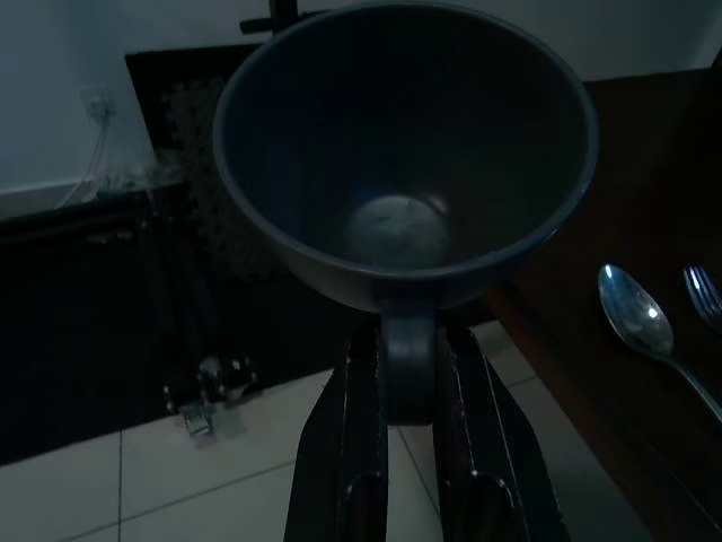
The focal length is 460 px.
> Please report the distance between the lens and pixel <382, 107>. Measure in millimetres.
150 mm.
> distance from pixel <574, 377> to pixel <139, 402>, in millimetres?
860 mm.
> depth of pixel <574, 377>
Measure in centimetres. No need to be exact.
31 cm.
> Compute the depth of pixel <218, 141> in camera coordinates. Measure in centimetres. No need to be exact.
10 cm.
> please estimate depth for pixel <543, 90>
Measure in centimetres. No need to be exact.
11 cm.
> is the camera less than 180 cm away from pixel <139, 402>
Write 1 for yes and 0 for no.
1
